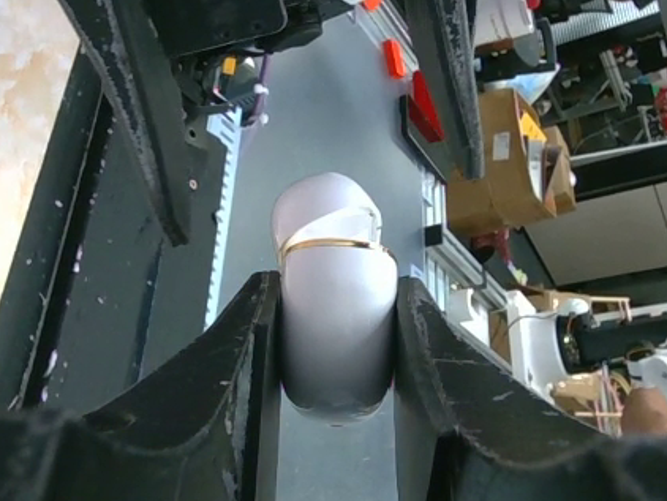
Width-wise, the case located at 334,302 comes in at 0.021 m.
